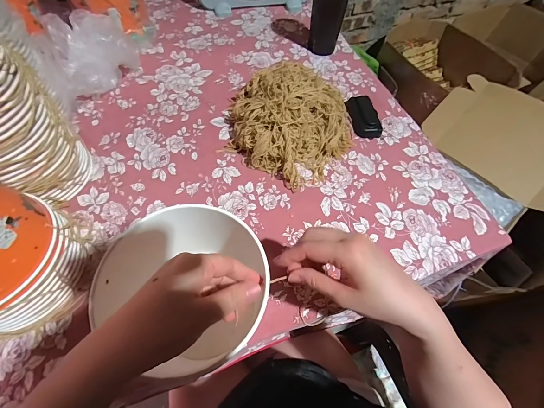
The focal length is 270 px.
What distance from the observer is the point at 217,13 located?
2.504 feet

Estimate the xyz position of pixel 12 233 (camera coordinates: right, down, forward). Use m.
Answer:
(-0.273, 0.031, 0.286)

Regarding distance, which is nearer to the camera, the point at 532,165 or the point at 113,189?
the point at 113,189

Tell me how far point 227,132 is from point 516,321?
0.947 metres

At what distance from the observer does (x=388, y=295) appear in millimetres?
248

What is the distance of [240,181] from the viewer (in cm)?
48.4

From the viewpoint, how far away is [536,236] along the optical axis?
0.775m

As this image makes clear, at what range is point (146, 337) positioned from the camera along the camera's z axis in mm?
189

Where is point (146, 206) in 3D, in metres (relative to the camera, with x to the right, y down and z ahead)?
(-0.209, 0.003, 0.453)

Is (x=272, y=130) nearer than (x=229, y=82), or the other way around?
(x=272, y=130)

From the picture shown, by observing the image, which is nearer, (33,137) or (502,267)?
(33,137)

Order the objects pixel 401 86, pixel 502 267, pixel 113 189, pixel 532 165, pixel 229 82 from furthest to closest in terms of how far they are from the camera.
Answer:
pixel 401 86
pixel 532 165
pixel 502 267
pixel 229 82
pixel 113 189

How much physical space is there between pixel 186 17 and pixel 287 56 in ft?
1.045

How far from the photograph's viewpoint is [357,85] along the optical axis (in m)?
0.630

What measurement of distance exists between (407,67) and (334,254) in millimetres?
1138

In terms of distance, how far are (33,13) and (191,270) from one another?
0.765 m

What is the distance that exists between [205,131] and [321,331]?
477mm

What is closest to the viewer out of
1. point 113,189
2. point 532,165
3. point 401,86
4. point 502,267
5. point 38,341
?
point 38,341

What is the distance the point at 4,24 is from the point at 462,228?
30.82 inches

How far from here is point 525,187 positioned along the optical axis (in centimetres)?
93.3

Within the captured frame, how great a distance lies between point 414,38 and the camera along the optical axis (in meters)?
1.367

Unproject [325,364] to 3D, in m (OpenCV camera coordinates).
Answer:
(0.104, 0.311, 0.527)

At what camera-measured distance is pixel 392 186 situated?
0.490 m
